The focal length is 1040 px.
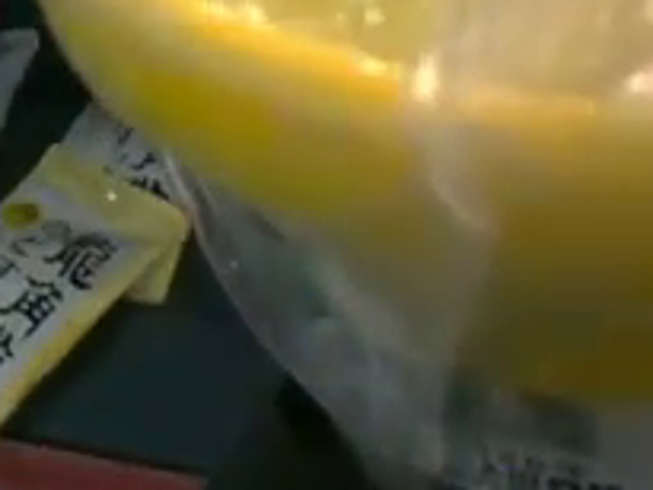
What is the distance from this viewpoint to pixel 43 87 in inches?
32.89

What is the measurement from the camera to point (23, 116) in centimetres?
82.4

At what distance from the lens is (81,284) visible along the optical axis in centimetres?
68.2

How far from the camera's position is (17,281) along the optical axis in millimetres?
696

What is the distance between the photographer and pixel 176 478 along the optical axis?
2.025 feet

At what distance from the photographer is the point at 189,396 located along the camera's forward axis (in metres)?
0.641

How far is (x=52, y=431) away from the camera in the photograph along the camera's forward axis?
2.151 feet

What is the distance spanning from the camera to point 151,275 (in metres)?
0.684
